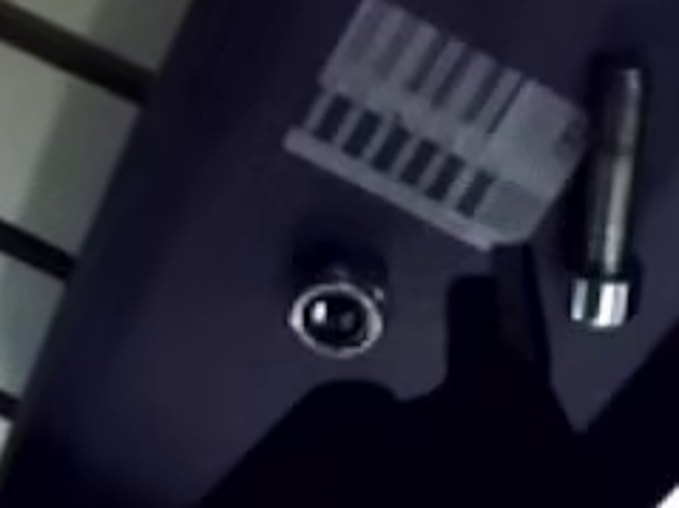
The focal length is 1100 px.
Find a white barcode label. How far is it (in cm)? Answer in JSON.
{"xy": [430, 123], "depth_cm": 20.2}
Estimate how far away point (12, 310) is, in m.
0.239
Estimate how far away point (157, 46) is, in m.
0.204
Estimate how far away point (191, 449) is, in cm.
24.6
